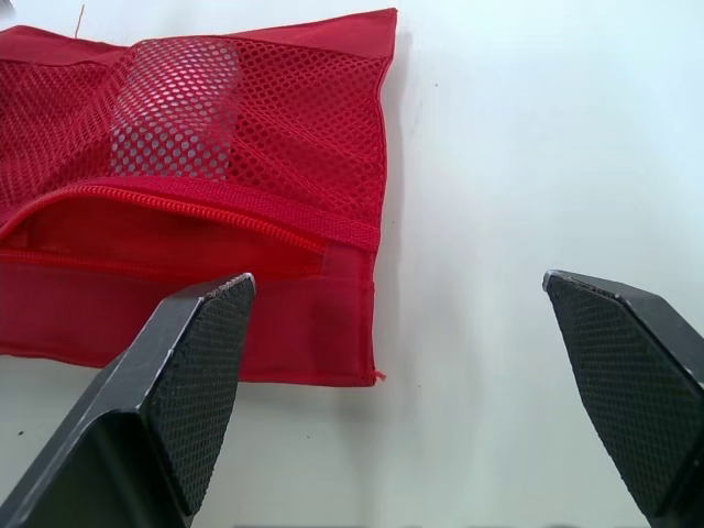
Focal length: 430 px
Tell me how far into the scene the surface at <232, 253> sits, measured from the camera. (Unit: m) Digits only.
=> 0.135
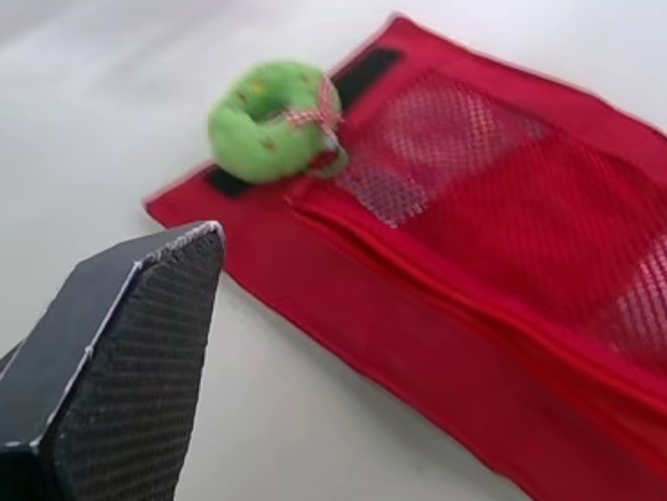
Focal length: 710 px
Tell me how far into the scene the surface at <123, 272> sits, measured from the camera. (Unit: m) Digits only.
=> 0.079
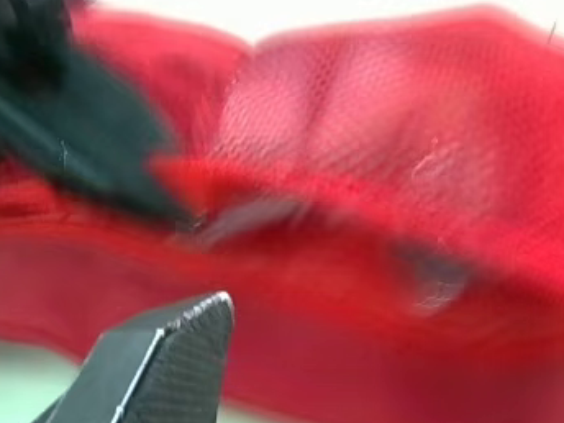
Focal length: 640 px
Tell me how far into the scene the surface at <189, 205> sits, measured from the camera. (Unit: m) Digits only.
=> 0.178
